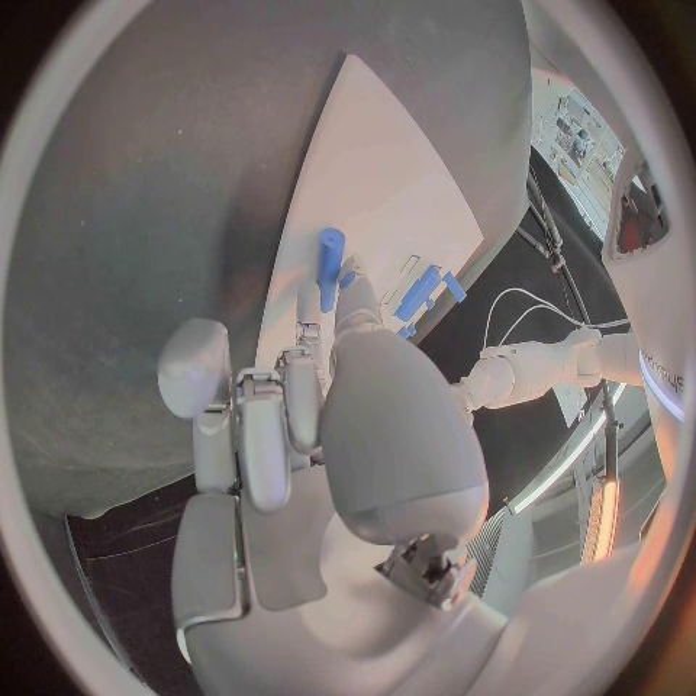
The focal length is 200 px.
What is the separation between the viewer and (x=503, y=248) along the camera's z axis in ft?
1.809

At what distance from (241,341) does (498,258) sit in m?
0.853

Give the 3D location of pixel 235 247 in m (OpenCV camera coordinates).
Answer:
(-0.051, -0.039, 0.081)

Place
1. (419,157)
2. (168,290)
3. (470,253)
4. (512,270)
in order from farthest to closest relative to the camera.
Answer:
(512,270)
(470,253)
(419,157)
(168,290)

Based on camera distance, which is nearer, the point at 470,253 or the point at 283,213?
the point at 283,213

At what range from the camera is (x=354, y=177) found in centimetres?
8.5

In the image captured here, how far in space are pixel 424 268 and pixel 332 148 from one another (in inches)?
5.66

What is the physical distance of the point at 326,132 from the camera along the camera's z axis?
61 millimetres

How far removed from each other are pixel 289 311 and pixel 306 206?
0.065 meters

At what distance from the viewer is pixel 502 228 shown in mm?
342

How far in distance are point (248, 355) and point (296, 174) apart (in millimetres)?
117

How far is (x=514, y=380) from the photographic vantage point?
31.2 centimetres

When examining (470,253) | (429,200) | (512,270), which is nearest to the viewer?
(429,200)

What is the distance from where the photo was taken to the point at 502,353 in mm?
350

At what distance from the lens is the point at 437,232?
174mm

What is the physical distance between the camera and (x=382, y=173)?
0.091 m

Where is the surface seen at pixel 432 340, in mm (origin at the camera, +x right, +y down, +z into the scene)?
(421, -27, 841)

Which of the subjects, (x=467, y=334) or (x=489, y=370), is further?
(x=467, y=334)

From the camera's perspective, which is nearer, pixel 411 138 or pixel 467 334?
pixel 411 138

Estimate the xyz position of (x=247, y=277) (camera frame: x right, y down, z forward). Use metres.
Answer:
(-0.052, -0.031, 0.098)

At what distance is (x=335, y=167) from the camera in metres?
0.076

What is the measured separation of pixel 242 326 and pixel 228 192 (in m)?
0.077
